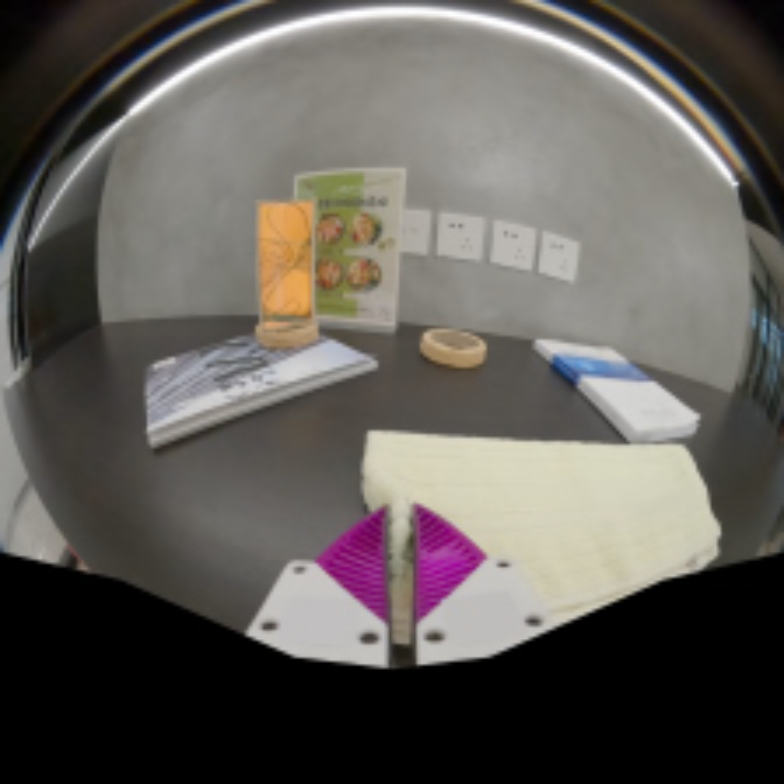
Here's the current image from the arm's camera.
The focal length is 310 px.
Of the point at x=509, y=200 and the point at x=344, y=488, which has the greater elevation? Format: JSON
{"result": "point at x=509, y=200"}
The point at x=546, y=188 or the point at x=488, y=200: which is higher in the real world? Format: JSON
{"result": "point at x=546, y=188"}
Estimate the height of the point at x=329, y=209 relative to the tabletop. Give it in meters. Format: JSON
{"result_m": 0.227}
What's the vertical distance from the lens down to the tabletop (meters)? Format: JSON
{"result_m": 0.174}
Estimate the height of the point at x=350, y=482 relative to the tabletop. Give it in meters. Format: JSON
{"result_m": 0.000}
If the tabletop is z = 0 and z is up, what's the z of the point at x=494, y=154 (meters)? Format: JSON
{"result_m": 0.380}
